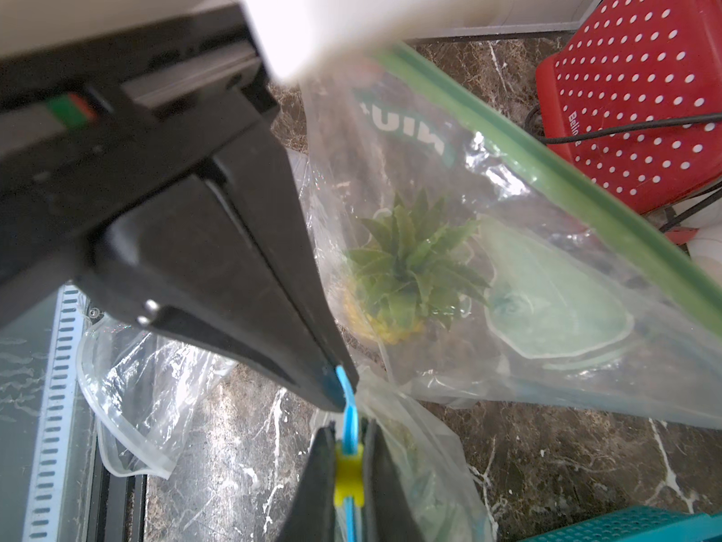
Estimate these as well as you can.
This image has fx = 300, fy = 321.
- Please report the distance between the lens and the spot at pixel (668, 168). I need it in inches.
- About 12.4 in from the camera.
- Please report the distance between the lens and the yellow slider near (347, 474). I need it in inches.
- About 3.2 in from the camera.
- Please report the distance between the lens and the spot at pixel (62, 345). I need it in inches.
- About 14.3 in from the camera.
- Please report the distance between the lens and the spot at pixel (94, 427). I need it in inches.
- About 13.6 in from the camera.
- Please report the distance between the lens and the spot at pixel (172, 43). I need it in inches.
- About 2.5 in from the camera.
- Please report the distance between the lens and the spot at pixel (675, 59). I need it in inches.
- About 12.0 in from the camera.
